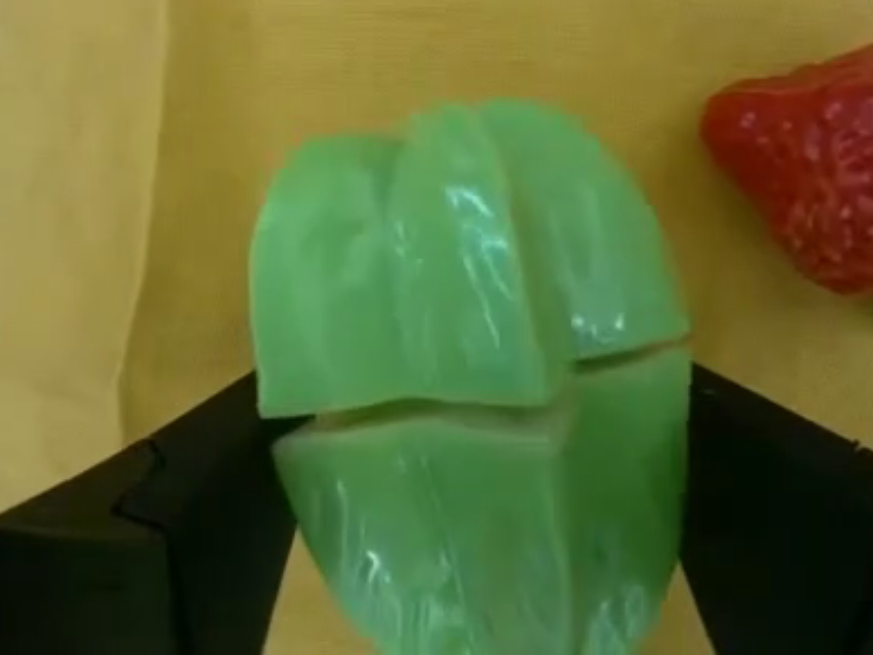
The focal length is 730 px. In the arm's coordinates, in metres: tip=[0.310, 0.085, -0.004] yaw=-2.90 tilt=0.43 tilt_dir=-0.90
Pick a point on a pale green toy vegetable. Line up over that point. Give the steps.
Pale green toy vegetable: pixel (464, 363)
Where the gripper would land: (483, 384)
Offset right in the image ~ 0.002 m
Offset up in the image ~ 0.008 m
Image right, in the arm's axes = (cos(yaw), sin(yaw)) = (cos(-2.90), sin(-2.90)) = (-0.971, -0.239)
Image up, in the arm's axes = (-sin(yaw), cos(yaw)) = (0.239, -0.971)
Move = offset right * image right + offset up * image up = 0.002 * (-0.971, -0.239) + 0.008 * (0.239, -0.971) = (0.000, -0.008) m
Target = tip + move = (0.310, 0.085) + (0.000, -0.008) = (0.310, 0.077) m
Distance to move = sqrt(0.000**2 + (-0.008)**2) = 0.008 m
Already lined up (within 0.02 m)? 0.008 < 0.02, so yes
